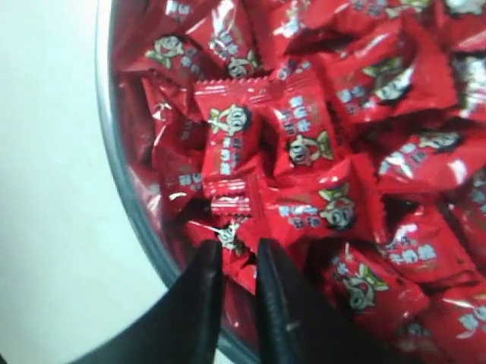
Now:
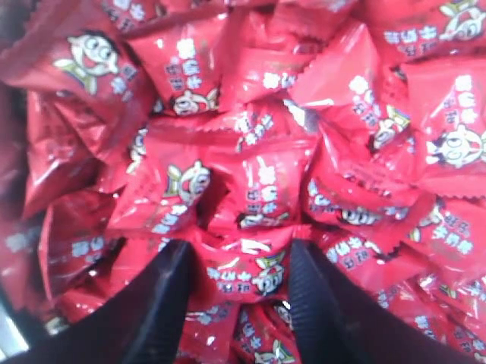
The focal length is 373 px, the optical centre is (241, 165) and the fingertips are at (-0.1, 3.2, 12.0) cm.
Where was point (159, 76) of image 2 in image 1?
[210, 51]
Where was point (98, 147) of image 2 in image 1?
[186, 110]
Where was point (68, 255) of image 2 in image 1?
[177, 183]
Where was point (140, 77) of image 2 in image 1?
[202, 56]
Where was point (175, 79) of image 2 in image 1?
[219, 49]
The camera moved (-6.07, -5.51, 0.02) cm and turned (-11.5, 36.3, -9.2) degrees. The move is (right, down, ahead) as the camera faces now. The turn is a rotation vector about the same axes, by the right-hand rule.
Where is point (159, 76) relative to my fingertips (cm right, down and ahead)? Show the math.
In image 1: (210, 51)
Lens distortion: small
Corrected for the turn = (210, 51) rotated by (11.5, -36.3, 9.2) degrees = (-65, -123)
Shift in x = -65 − 159 = -224 px
Pixels from centre = -65 − 241 = -306 px
Depth = (focal length × move right − pixels from centre × move ahead) ÷ shift = (373 × (-6.07) − (-306) × 0.02) ÷ (-224) = (-2264.11 − (-6.12)) ÷ (-224) = -2257.99 ÷ (-224) = 10.1 cm
Right of the camera = (x − centre x) × depth ÷ focal length = (159 − 241) × 10.1 ÷ 373 = -2.2 cm
Down from the camera = (y − centre y) × depth ÷ focal length = (76 − 165) × 10.1 ÷ 373 = -2.4 cm
Offset = (right, down, depth) − fingertips = (-2.2, -2.4, 10.1) − (-0.1, 3.2, 12.0) = (-2.1, -5.6, -1.9) cm
Between the fingers? no
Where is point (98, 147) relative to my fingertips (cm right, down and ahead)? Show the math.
In image 1: (186, 110)
Lens distortion: small
Corrected for the turn = (186, 110) rotated by (11.5, -36.3, 9.2) degrees = (-119, -49)
Shift in x = -119 − 98 = -217 px
Pixels from centre = -119 − 241 = -360 px
Depth = (focal length × move right − pixels from centre × move ahead) ÷ shift = (373 × (-6.07) − (-360) × 0.02) ÷ (-217) = (-2264.11 − (-7.2)) ÷ (-217) = -2256.91 ÷ (-217) = 10.4 cm
Right of the camera = (x − centre x) × depth ÷ focal length = (98 − 241) × 10.4 ÷ 373 = -4.0 cm
Down from the camera = (y − centre y) × depth ÷ focal length = (147 − 165) × 10.4 ÷ 373 = -0.5 cm
Offset = (right, down, depth) − fingertips = (-4.0, -0.5, 10.4) − (-0.1, 3.2, 12.0) = (-3.9, -3.7, -1.6) cm
Between the fingers? no
